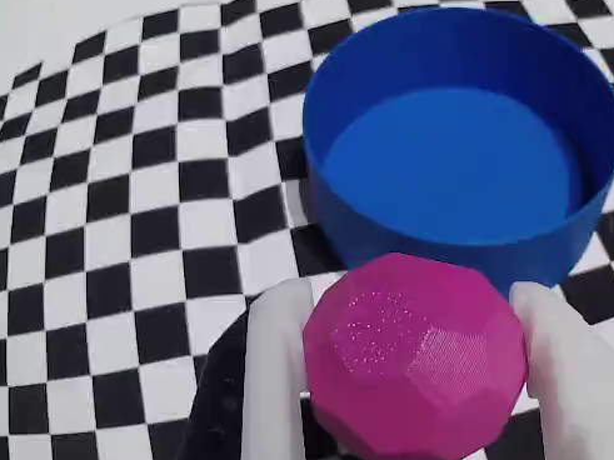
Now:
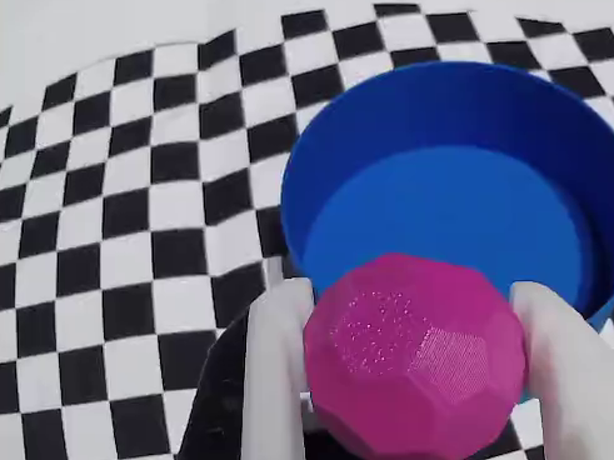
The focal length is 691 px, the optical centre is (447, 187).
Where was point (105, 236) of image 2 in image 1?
[135, 168]
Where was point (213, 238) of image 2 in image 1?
[235, 166]
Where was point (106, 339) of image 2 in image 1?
[133, 257]
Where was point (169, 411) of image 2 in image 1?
[191, 319]
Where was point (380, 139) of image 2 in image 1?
[389, 78]
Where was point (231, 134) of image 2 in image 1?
[253, 79]
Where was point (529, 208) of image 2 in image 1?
[522, 139]
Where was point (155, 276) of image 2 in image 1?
[182, 200]
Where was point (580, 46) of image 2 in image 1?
[570, 6]
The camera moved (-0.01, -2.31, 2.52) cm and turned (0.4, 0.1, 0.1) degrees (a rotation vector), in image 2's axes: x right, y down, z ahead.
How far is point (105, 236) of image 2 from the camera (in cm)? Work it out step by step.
Same point in image 1: (135, 168)
Lens distortion: too large to triangulate
Depth ≈ 21.6 cm
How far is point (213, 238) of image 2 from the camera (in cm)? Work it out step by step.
Same point in image 1: (235, 166)
Lens distortion: too large to triangulate
Depth ≈ 22.2 cm
